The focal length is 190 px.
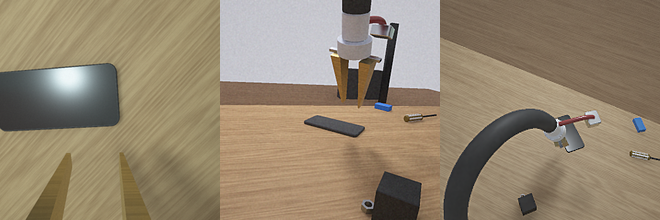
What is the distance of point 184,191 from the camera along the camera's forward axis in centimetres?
23.4

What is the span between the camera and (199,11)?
0.216 meters

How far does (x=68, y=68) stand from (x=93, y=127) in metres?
0.081

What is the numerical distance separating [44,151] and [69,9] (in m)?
0.183

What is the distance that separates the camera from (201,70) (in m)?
0.221

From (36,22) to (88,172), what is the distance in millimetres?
203

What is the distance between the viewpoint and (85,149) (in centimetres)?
24.4

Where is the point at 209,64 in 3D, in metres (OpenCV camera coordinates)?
(0.117, -0.054, 0.220)

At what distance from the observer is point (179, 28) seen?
220 millimetres

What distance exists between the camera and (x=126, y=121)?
0.773 ft

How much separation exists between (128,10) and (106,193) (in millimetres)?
232

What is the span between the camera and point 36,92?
0.237 metres

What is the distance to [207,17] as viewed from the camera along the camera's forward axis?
21.6cm

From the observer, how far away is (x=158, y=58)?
226mm

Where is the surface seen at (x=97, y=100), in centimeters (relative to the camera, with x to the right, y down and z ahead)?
(-1.6, -1.1, 22.9)

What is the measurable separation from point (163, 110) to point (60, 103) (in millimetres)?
129

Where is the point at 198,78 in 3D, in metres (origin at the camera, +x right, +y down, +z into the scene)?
(0.106, -0.037, 0.222)
